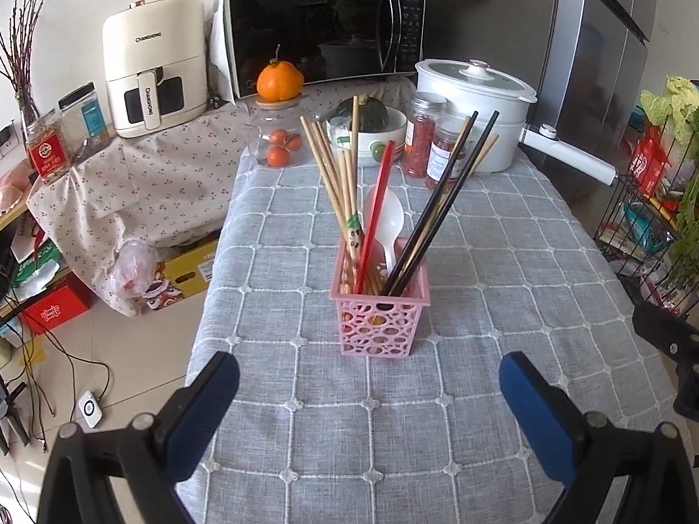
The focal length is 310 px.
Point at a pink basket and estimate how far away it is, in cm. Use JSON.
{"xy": [377, 327], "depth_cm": 26.6}
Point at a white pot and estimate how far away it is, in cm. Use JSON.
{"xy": [469, 86], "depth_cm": 41.4}
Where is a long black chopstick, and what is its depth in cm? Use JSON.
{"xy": [436, 197], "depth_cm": 24.8}
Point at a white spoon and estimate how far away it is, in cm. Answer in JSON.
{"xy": [391, 217], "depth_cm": 27.2}
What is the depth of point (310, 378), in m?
0.287
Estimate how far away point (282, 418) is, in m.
0.255
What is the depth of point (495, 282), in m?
0.378
